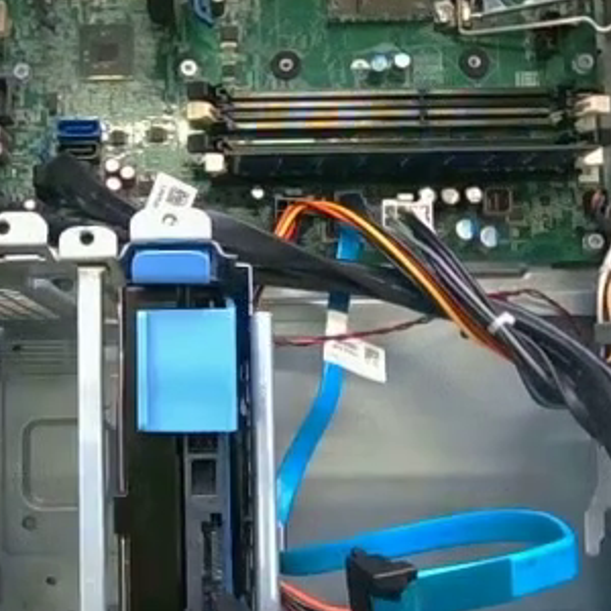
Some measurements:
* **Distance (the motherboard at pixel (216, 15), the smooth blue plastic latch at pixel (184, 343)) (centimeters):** 19.9
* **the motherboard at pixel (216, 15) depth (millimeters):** 321
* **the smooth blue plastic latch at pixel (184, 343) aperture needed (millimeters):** 21
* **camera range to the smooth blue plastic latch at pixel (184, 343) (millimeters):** 173
